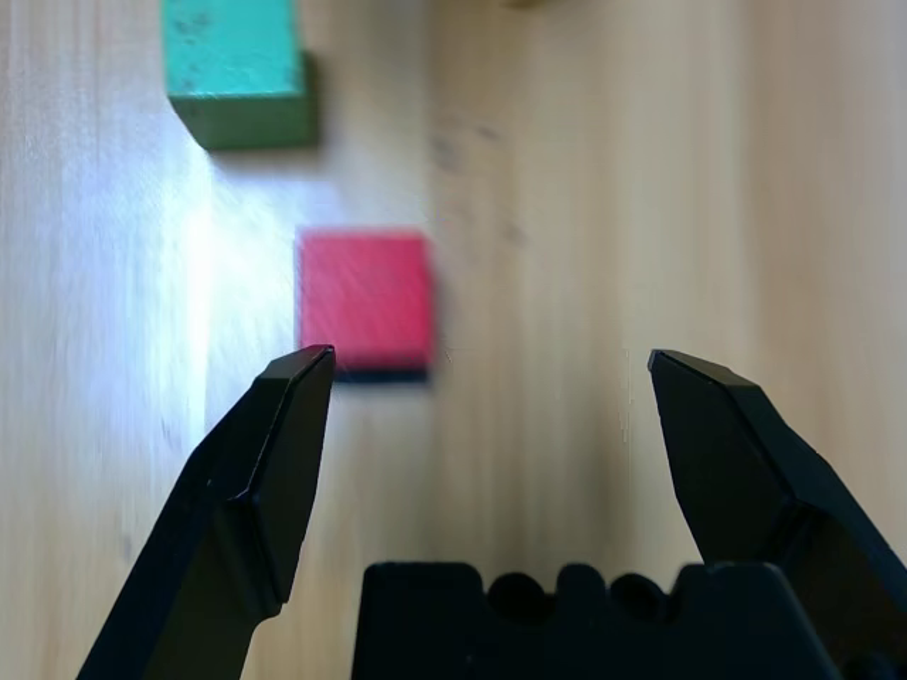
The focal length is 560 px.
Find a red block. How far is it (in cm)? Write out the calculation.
Position in the image: (366, 282)
Edges: (301, 301), (431, 301)
Apparent size = 431 - 301 = 130 px
Real size ≈ 3.9 cm
Distance from the camera = focal length · real size / apparent size = 560 · 3.9 / 130 = 16.8 cm
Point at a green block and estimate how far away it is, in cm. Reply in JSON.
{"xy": [241, 77], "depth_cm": 16.9}
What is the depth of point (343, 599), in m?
0.20
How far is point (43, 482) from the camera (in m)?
0.18
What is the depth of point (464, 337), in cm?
20.8
